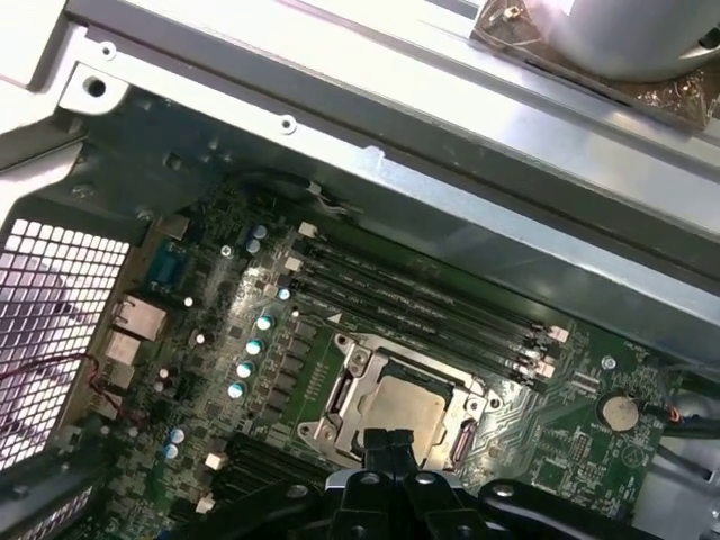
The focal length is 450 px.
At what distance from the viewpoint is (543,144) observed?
0.28m

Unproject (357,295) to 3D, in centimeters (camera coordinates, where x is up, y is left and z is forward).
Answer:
(-1.2, 0.0, 25.6)

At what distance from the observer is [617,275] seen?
10.8 cm

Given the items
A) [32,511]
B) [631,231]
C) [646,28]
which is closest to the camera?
[631,231]

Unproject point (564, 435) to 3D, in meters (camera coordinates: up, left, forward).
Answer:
(-0.092, -0.118, 0.253)

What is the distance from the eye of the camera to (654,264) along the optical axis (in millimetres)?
108

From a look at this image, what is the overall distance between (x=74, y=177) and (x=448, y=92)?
0.746 feet

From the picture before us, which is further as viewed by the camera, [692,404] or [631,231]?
[692,404]

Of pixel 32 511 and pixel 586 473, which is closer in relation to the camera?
pixel 32 511

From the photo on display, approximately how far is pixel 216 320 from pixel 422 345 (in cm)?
11.9

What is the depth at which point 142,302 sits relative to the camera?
229 millimetres

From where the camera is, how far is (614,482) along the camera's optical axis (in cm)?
25.2

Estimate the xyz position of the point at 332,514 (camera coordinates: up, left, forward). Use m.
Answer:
(-0.058, 0.006, 0.107)

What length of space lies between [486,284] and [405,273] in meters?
0.05

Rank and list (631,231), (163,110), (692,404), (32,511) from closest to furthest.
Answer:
1. (631,231)
2. (163,110)
3. (32,511)
4. (692,404)

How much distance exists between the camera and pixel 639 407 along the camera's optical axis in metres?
0.25

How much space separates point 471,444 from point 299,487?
16.8 centimetres

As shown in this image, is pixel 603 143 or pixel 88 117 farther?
pixel 603 143

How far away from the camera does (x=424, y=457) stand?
0.24 meters

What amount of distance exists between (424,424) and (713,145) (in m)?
0.26

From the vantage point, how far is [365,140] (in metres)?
0.11

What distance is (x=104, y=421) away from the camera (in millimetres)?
248

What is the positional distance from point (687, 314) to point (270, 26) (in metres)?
0.28
